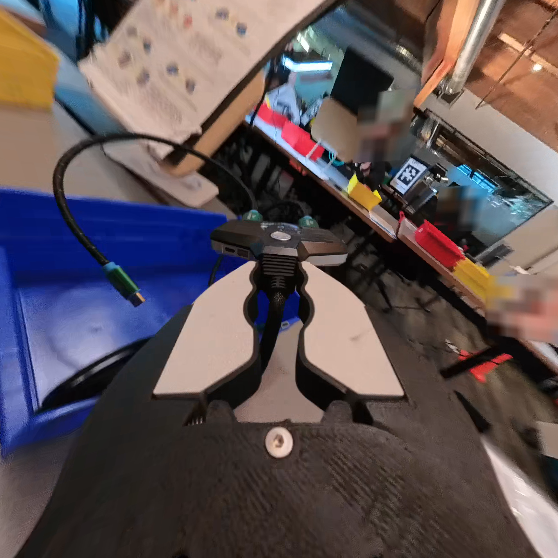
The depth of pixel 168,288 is 13.8 inches.
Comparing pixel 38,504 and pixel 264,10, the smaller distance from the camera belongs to pixel 38,504.
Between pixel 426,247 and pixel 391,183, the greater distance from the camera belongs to pixel 391,183.
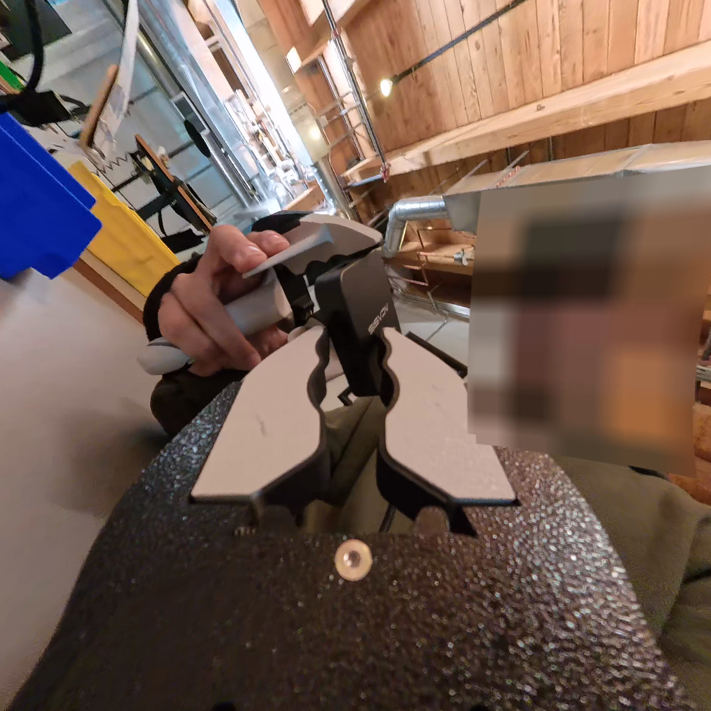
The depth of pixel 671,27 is 60.9 inches.
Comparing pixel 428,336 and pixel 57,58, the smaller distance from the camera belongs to pixel 428,336.
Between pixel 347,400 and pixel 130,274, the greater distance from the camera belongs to pixel 347,400.
